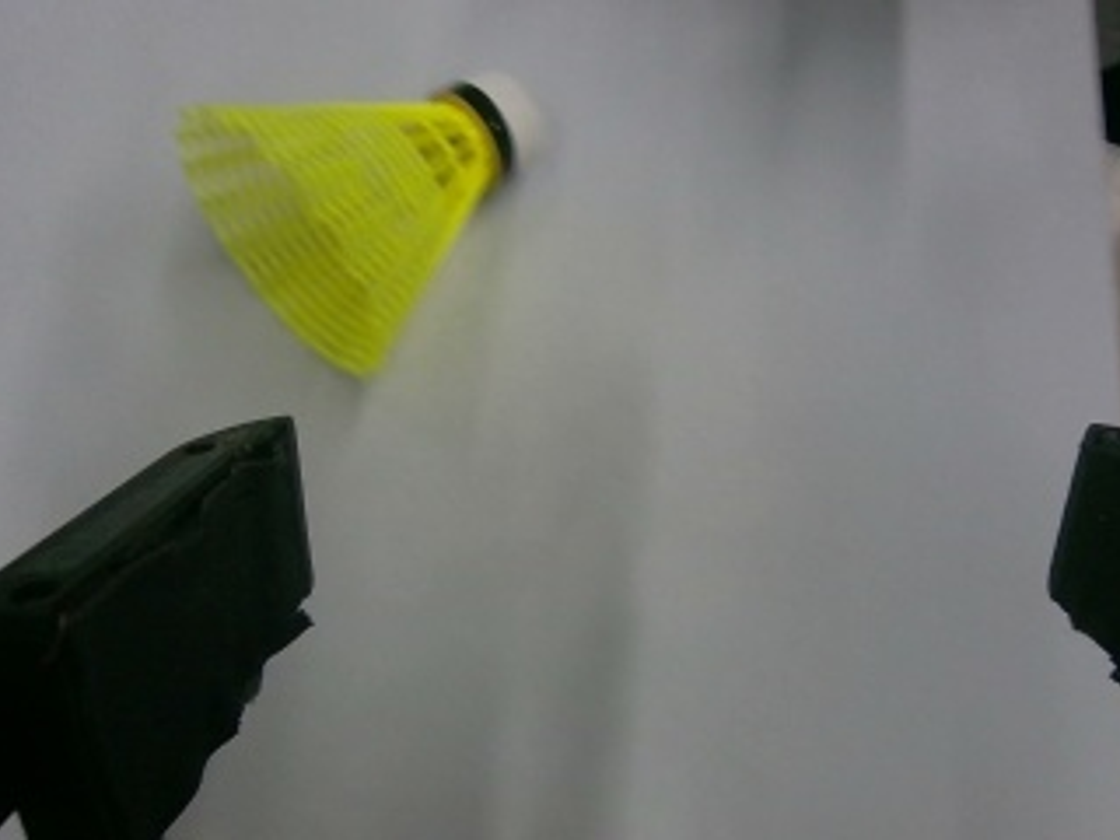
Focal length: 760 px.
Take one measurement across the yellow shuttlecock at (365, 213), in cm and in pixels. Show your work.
True size ≈ 5.7 cm
Edges: (355, 105), (381, 362)
Size in pixels = sqrt((381 - 355)^2 + (362 - 105)^2) = 258 px
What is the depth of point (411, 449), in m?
0.190
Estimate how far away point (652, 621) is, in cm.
19.1
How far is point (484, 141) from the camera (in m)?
0.183
